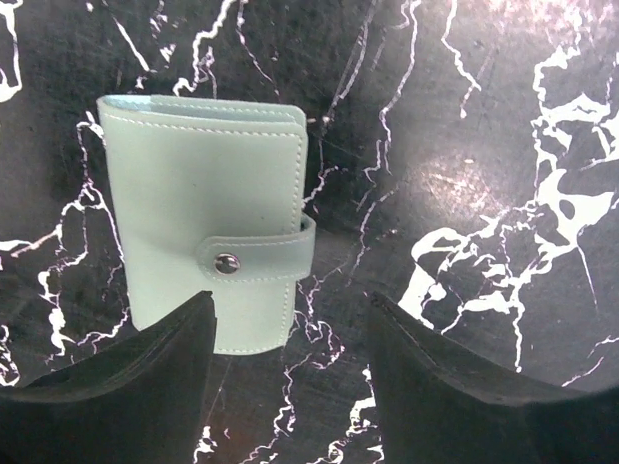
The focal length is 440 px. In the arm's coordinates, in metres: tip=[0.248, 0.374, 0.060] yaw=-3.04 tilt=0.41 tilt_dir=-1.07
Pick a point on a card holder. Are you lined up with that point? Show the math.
Card holder: pixel (206, 155)
Where the gripper would land: (297, 265)
Gap right in the picture ≈ -0.031 m
Gap up in the picture ≈ 0.043 m
Picture right, in the arm's axes = (cos(yaw), sin(yaw)) = (cos(-3.04), sin(-3.04)) = (-0.995, -0.101)
Picture up, in the arm's axes = (-sin(yaw), cos(yaw)) = (0.101, -0.995)
Move = gap right × picture right + gap up × picture up = -0.031 × (-0.995, -0.101) + 0.043 × (0.101, -0.995) = (0.035, -0.040) m
Target = tip + move = (0.248, 0.374) + (0.035, -0.040) = (0.283, 0.334) m
Distance to move = √(0.035² + (-0.040)²) = 0.053 m
Lined up (within 0.02 m)? 0.053 ≥ 0.02, so no
